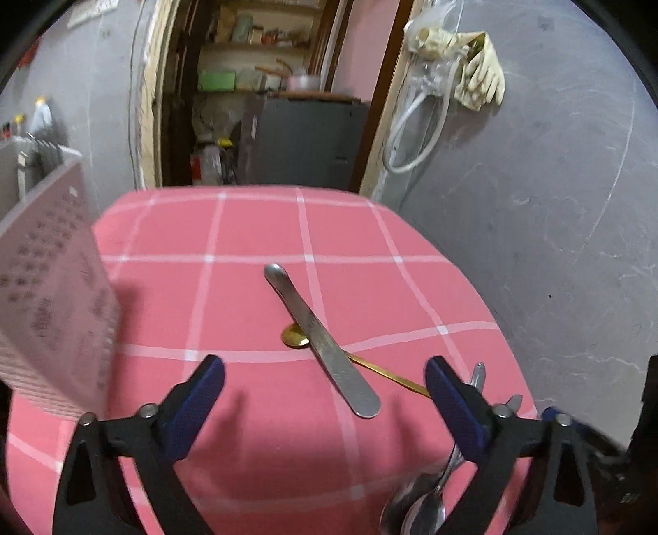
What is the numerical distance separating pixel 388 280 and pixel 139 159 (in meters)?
0.69

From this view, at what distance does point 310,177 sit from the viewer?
3.617 feet

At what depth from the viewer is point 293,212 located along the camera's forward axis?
303 mm

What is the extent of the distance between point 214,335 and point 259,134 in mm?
972

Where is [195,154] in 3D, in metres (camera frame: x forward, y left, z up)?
(1.247, 0.794, 0.808)

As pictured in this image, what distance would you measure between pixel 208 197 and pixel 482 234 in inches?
24.97

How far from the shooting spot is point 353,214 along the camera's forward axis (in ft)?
1.07

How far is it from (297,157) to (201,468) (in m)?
1.12

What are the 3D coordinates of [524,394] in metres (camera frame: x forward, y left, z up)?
(0.172, -0.193, -0.104)

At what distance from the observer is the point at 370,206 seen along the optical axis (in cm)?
34.6

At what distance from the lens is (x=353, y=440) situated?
0.14 metres

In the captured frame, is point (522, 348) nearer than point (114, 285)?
No

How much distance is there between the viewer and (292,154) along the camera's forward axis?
0.98 metres

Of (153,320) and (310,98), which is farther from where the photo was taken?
(310,98)

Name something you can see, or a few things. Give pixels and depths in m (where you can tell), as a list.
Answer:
- flat steel utensil (321,338): 0.184 m
- pale perforated basket (54,296)
- gold spoon (294,336): 0.190 m
- pink checked tablecloth (247,231): 0.266 m

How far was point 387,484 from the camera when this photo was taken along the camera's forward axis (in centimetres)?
11.8

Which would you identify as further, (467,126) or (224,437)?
(467,126)

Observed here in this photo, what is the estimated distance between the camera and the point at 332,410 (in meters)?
0.15
